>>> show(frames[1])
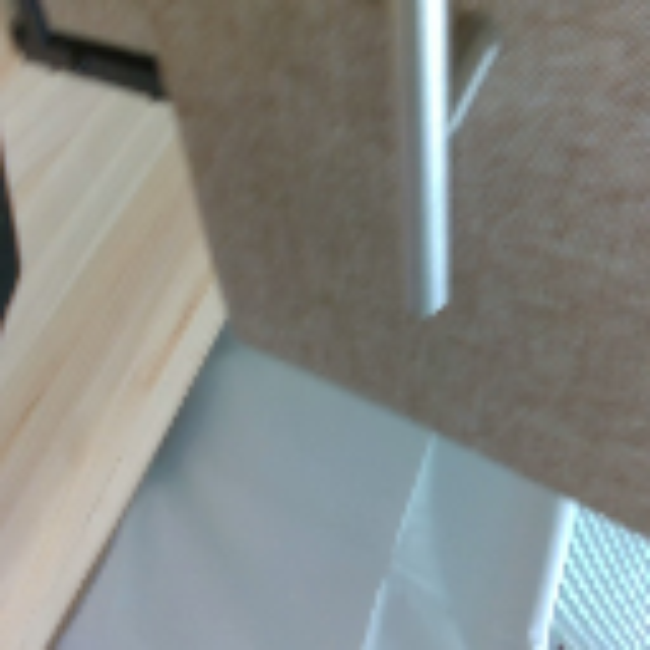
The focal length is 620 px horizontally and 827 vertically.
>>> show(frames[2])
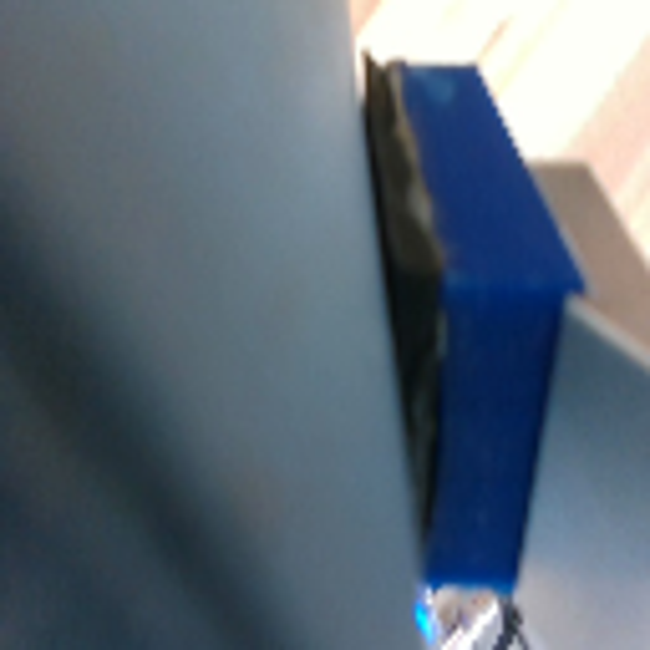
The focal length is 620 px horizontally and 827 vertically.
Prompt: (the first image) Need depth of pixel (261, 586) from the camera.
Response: 61.1 centimetres

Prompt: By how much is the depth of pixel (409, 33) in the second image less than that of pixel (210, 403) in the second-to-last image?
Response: 29.9 centimetres

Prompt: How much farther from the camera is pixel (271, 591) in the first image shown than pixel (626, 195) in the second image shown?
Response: 8.7 centimetres

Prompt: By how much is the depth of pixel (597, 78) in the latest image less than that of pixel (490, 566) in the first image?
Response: 18.0 centimetres

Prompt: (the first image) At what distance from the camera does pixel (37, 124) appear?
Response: 43.6 centimetres

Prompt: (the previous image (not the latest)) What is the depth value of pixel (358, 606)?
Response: 60.9 centimetres

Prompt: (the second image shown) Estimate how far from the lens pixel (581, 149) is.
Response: 48.9 centimetres

